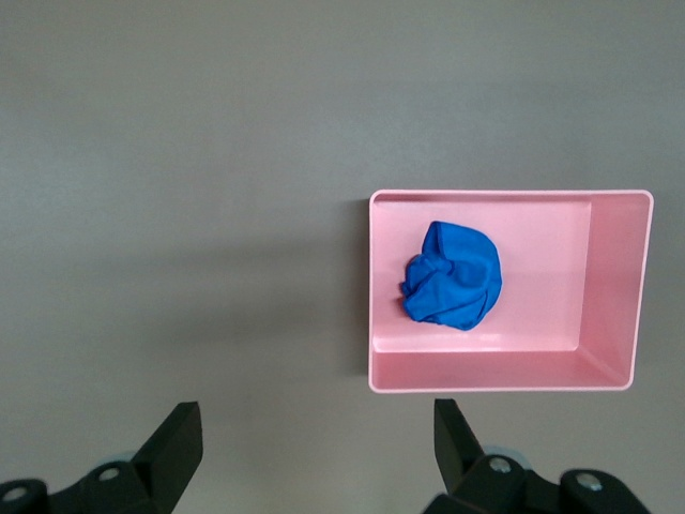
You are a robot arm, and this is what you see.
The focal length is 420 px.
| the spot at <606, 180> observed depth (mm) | 560 |
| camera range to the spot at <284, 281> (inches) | 22.8 |
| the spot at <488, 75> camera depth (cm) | 53.7 |
